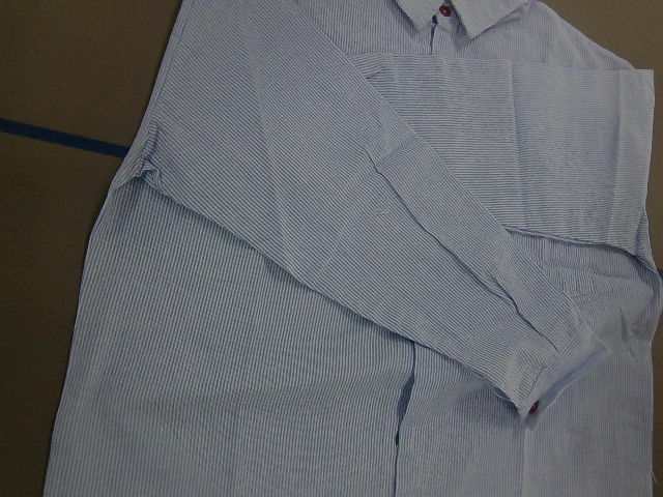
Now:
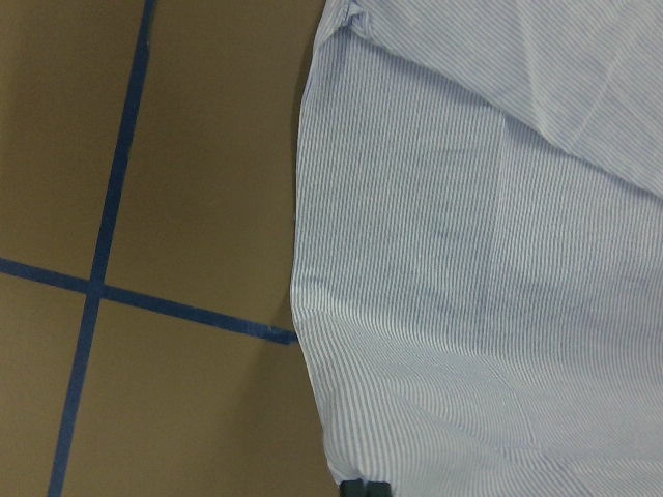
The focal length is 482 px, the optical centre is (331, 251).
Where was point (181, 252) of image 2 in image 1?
out of view
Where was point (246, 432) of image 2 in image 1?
out of view
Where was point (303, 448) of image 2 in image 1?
out of view
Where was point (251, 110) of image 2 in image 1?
out of view
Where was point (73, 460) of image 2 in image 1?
out of view
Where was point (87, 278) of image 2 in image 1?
out of view
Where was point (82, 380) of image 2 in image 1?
out of view
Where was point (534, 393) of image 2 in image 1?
out of view
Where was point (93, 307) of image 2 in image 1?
out of view
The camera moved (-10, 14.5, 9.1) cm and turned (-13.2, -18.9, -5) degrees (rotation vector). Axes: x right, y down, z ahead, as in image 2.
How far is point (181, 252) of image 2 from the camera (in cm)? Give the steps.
Same point in image 1: out of view, so can't triangulate
Depth: about 32.2 cm
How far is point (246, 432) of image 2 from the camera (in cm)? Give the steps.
Same point in image 1: out of view, so can't triangulate
Depth: about 33.2 cm
